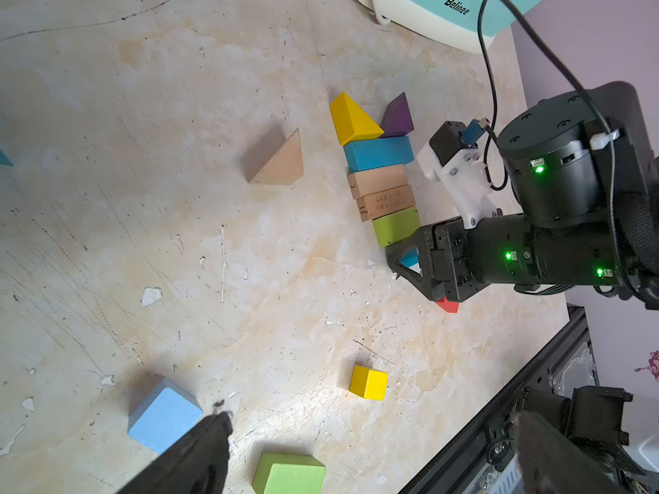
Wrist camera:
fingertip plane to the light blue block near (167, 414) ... 68 mm
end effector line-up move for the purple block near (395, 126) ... Right: 33 mm; up: 59 mm
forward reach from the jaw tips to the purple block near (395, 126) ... 307 mm
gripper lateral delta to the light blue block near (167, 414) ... Left: 125 mm
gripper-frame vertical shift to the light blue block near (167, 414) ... Down: 80 mm
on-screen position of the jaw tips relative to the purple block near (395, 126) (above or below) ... Below
